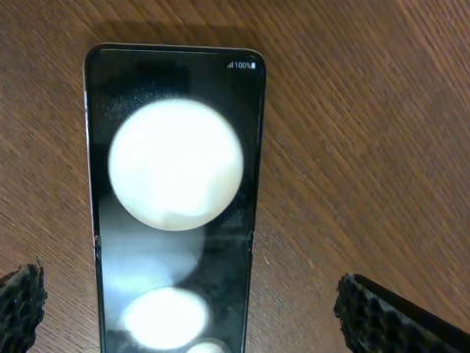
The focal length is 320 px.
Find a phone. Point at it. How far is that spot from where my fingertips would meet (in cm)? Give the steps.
Where the fingertips would meet: pixel (194, 290), depth: about 9.5 cm
Phone: pixel (173, 97), depth: about 12.9 cm
Ahead = object depth - fingertip depth = 12.9 - 9.5 = 3.4 cm
Right of the fingertips: about -0.9 cm
Down from the fingertips: about -6.6 cm
Total distance = sqrt(ahead^2 + right^2 + down^2) = sqrt(3.4^2 + (-0.9)^2 + (-6.6)^2) = 7.5 cm
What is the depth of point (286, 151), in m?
0.153
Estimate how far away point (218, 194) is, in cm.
14.1
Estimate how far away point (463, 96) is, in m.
0.160
